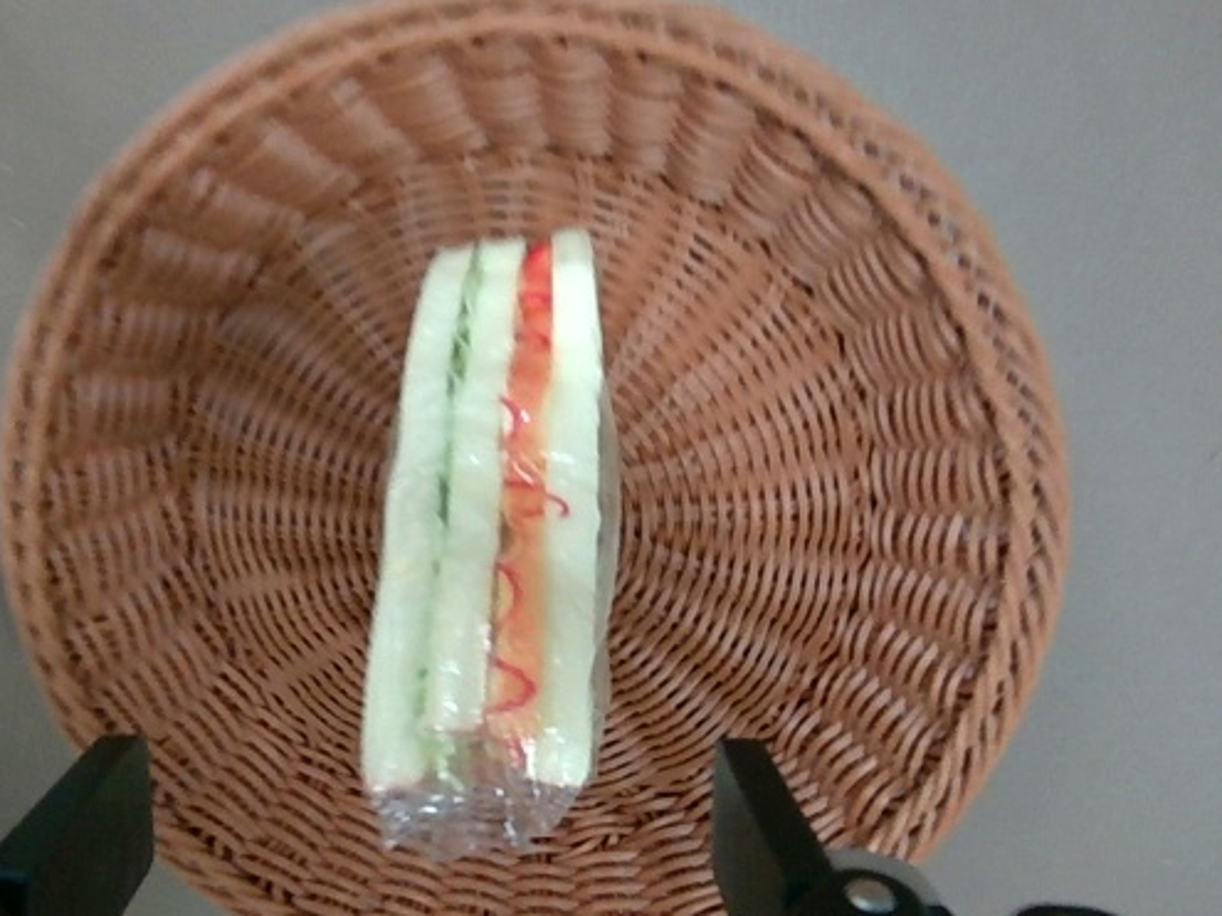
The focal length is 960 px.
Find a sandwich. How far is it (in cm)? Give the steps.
Position in the image: (487, 524)
Opposite edges: (466, 853), (533, 242)
Span in pixels = √((533 - 466)² + (853 - 242)²) = 615 px
Physical span ≈ 14.8 cm
Depth = focal length · physical span / span in pixels = 960 · 14.8 / 615 = 23.1 cm
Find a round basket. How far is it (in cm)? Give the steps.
Position in the image: (872, 460)
Opposite edges: (75, 737), (986, 235)
Span in pixels = √((986 - 75)² + (737 - 235)²) = 1040 px
Physical span ≈ 28.7 cm
Depth = focal length · physical span / span in pixels = 960 · 28.7 / 1040 = 26.5 cm
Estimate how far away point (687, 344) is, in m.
0.286
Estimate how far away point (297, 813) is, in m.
0.311
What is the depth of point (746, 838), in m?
0.123
